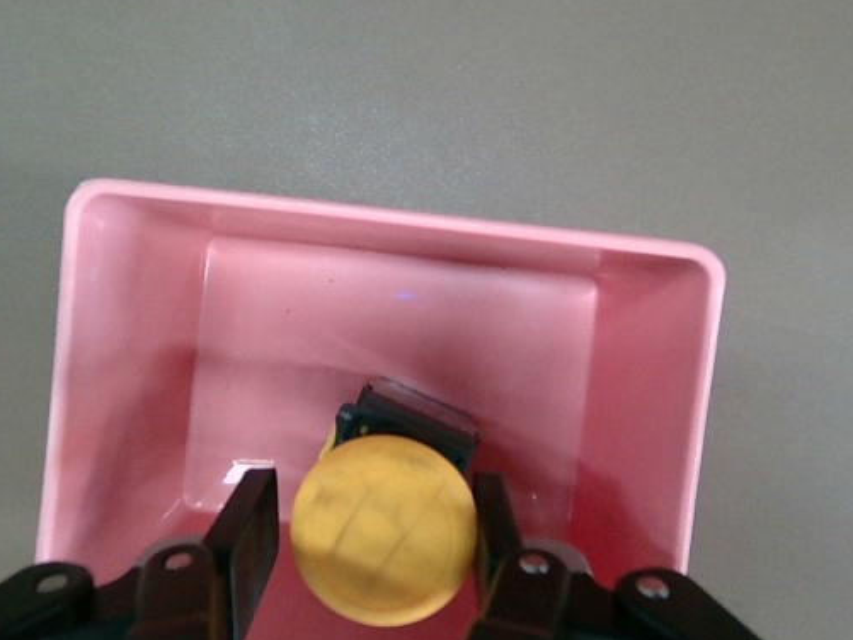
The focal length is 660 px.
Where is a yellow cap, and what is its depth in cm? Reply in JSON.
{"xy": [385, 518], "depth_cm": 13.0}
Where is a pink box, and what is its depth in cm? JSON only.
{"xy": [225, 319], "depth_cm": 21.0}
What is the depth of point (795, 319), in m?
0.214
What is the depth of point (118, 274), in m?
0.158
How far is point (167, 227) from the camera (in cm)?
17.9
